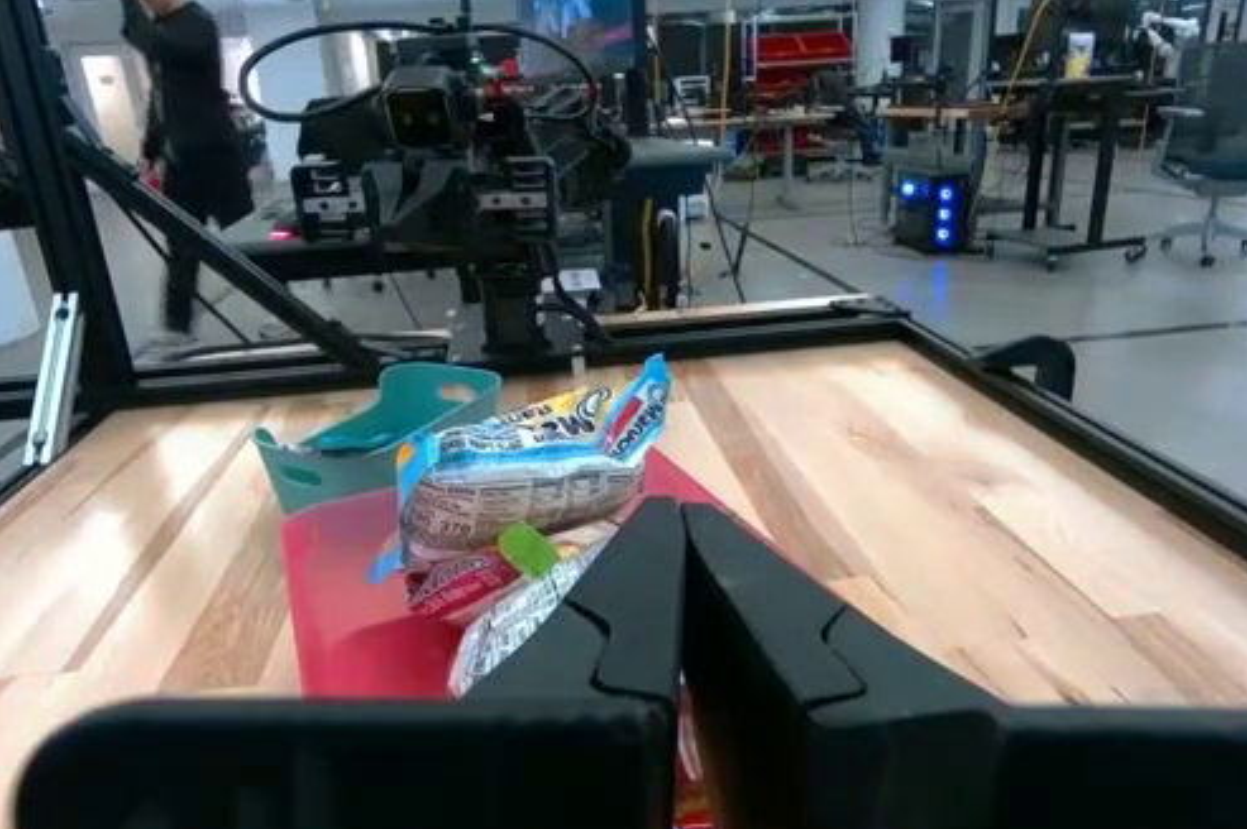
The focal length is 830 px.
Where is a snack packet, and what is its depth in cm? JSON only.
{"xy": [540, 466], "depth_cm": 33.0}
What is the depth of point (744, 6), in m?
4.849
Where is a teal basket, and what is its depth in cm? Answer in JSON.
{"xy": [332, 466], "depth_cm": 46.0}
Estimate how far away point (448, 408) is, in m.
0.598
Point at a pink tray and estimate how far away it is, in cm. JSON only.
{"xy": [370, 653], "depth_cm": 38.4}
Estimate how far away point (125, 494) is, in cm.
56.5
